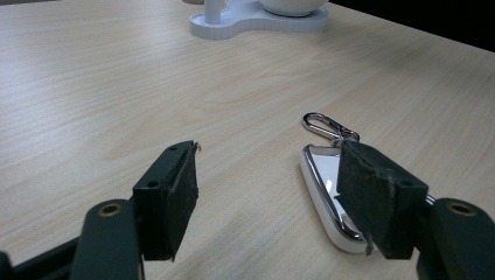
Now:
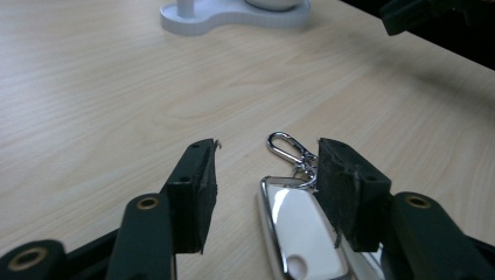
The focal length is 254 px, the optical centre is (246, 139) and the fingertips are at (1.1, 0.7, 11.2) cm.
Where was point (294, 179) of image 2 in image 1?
[335, 149]
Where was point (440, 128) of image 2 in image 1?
[477, 110]
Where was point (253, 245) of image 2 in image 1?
[301, 209]
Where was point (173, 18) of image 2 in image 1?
[202, 24]
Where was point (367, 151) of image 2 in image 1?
[402, 129]
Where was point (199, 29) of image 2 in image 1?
[225, 34]
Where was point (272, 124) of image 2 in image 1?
[305, 107]
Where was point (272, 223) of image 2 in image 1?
[321, 185]
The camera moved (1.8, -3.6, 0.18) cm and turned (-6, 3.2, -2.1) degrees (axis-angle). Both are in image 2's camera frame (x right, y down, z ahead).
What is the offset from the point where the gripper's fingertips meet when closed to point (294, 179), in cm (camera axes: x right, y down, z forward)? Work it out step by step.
Match in image 1: (335, 149)
Lens distortion: small
With the camera's turn undone = (335, 149) rotated by (6, -3.2, 2.1) degrees = (319, 125)
Parallax in y = 125 - 179 = -54 px
Pixels from centre = 125 - 139 = -14 px
Depth = (focal length · move down - pixels from centre · move ahead) / parallax = (254 · (-3.6) - (-14) · 0.18) / (-54) = (-914.4 - (-2.52)) / (-54) = -911.88 / (-54) = 16.9 cm
Right of the camera = (x - centre x) · depth / focal length = (294 - 246) · 16.9 / 254 = 3.2 cm
Down from the camera = (y - centre y) · depth / focal length = (179 - 139) · 16.9 / 254 = 2.7 cm
From the fingertips = (right, down, depth) - fingertips = (3.2, 2.7, 16.9) - (1.1, 0.7, 11.2) = (2.1, 2.0, 5.7) cm
Between the fingers? no
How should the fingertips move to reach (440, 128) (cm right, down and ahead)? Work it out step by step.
Match in image 1: (477, 110)
Lens distortion: small
With the camera's turn undone = (477, 110) rotated by (6, -3.2, 2.1) degrees = (457, 93)
Parallax in y = 93 - 128 = -35 px
Pixels from centre = 93 - 139 = -46 px
Depth = (focal length · move down - pixels from centre · move ahead) / parallax = (254 · (-3.6) - (-46) · 0.18) / (-35) = (-914.4 - (-8.28)) / (-35) = -906.12 / (-35) = 25.9 cm
Right of the camera ≈ 20.1 cm
Down from the camera ≈ -1.1 cm
From the fingertips = (right, down, depth) - fingertips = (20.1, -1.1, 25.9) - (1.1, 0.7, 11.2) = (19.0, -1.8, 14.7) cm
Between the fingers? no
